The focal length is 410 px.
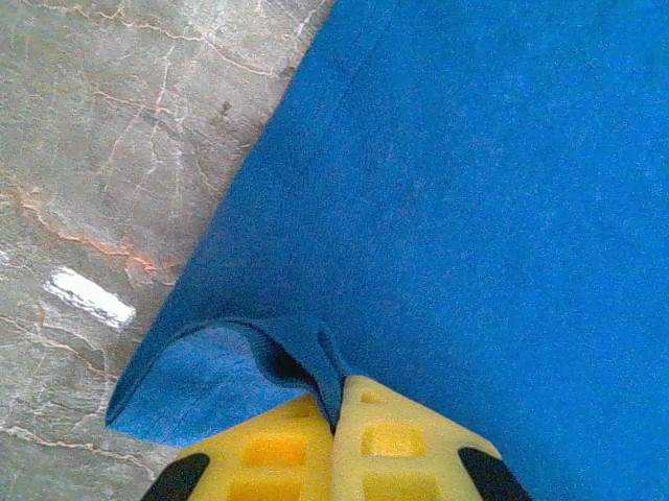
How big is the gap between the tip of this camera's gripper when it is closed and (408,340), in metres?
0.073

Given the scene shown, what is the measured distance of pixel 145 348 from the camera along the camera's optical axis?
13.6 centimetres

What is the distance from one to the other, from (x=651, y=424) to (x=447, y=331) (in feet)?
0.413

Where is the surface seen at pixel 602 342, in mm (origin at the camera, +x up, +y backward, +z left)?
(-41, -183, -123)

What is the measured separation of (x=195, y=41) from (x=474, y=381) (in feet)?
0.534

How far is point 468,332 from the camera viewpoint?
6.53 inches

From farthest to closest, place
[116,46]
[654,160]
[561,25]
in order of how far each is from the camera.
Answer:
1. [654,160]
2. [561,25]
3. [116,46]

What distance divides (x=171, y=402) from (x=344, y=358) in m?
0.062

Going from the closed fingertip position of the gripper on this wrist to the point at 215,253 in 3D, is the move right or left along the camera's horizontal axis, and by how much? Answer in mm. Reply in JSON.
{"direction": "left", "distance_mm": 39}

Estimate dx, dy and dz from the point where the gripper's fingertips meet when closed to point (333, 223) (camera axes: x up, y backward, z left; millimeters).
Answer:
(44, -51, 0)

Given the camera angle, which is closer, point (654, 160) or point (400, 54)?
point (400, 54)

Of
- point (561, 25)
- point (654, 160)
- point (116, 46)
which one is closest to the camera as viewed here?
point (116, 46)

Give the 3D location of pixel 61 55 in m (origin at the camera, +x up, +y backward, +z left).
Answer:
(0.057, -0.118, 0.078)

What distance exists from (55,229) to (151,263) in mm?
30

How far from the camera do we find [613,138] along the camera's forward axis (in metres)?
0.164

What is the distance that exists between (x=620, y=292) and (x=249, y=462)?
0.183 metres

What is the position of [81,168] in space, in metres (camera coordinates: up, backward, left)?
(0.026, -0.126, 0.077)

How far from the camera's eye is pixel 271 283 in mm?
143

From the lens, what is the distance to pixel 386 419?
0.074 m

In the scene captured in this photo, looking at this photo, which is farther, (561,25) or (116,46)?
(561,25)

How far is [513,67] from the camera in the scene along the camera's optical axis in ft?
0.485

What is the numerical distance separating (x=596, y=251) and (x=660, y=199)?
0.036 metres

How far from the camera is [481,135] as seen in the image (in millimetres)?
151

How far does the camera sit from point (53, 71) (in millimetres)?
119

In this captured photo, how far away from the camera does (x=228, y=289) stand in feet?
0.456

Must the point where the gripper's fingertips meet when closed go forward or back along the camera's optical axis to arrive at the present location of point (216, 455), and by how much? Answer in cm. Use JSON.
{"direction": "back", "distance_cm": 3.0}

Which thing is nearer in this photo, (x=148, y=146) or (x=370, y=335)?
(x=148, y=146)
